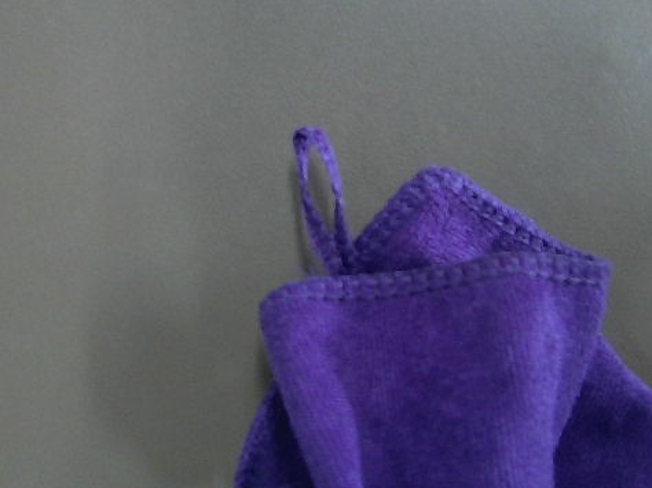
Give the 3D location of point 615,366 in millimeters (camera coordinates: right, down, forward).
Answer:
(70, 30, 152)

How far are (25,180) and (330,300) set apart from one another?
3.58 inches

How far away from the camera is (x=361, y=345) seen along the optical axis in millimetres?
137

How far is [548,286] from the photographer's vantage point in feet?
0.450

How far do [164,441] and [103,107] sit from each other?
0.090m

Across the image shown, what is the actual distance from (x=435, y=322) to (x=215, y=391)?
0.068 m

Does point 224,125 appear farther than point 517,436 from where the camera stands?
Yes

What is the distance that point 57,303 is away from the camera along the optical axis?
6.79 inches

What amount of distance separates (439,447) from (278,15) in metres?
0.113

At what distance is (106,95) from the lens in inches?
6.63

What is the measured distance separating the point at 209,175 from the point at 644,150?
0.378 ft

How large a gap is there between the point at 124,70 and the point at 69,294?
61mm

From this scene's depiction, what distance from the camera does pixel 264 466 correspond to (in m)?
0.147

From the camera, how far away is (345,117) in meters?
0.167

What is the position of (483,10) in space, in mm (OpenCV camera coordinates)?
(41, -61, 164)

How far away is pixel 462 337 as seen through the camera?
13.5 cm

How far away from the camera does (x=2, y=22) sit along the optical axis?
16.8 centimetres

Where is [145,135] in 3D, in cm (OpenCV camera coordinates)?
(-4.7, -2.9, 16.9)

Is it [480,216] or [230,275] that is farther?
[230,275]

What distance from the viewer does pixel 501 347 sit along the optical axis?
0.437 feet
